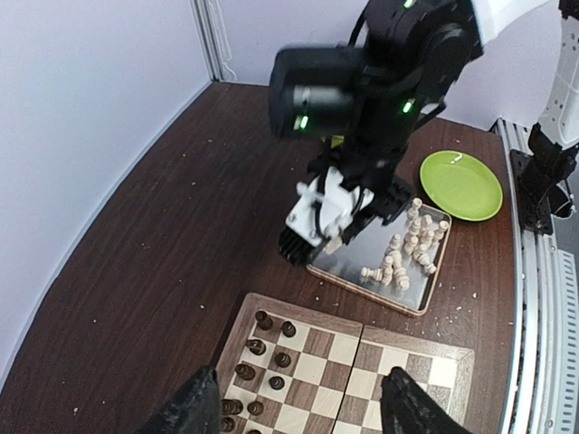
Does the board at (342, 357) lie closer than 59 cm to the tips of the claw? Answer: yes
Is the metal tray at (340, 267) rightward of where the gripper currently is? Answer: yes
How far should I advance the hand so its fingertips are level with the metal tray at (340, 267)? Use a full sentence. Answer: Looking down the gripper's axis, the fingertips are behind the metal tray at (340, 267) by 28 cm.
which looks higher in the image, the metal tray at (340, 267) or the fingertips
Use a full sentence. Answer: In the image, the metal tray at (340, 267) appears higher than the fingertips.
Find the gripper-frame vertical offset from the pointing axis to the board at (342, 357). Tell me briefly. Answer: Move 17 cm down.
